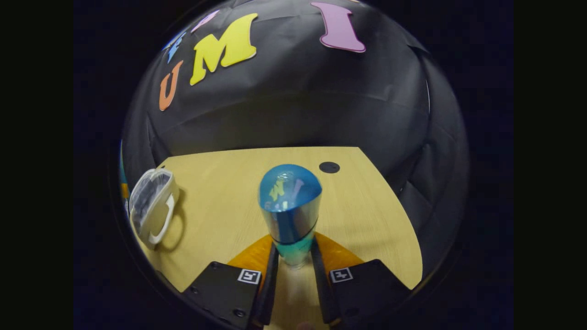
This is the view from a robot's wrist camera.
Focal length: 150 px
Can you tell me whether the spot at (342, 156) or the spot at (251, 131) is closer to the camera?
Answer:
spot at (342, 156)
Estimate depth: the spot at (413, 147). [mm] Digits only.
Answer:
459
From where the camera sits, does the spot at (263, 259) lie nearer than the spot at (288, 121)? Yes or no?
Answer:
Yes
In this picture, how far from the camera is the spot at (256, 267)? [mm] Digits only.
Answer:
78
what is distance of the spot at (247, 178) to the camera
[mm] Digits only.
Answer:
365
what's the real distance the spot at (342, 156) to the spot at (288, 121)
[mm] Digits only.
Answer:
219
